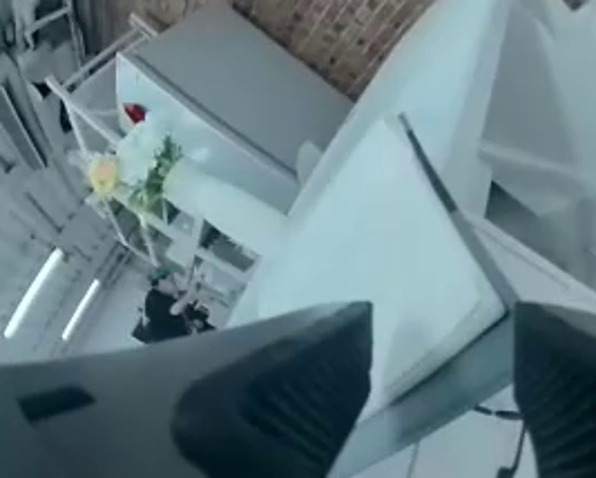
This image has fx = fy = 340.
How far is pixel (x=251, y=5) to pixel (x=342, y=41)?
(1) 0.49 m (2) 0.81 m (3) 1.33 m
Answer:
1
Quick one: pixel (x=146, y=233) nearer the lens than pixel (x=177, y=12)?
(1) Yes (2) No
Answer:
2
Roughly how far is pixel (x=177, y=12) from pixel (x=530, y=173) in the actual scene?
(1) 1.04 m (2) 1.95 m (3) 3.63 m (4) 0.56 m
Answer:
2
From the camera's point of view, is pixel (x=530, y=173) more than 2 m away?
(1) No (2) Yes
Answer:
1
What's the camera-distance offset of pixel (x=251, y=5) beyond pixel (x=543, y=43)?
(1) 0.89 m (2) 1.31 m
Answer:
1
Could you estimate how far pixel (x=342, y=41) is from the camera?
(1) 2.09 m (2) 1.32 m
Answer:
2
